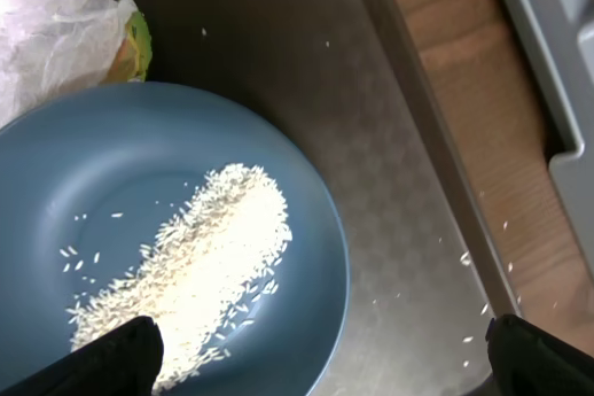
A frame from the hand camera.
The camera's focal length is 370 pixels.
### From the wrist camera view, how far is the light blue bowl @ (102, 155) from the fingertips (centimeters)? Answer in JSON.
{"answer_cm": 18.9}

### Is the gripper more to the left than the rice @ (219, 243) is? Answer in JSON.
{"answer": false}

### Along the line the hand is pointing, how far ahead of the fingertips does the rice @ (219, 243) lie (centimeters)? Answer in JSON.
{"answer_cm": 12.7}

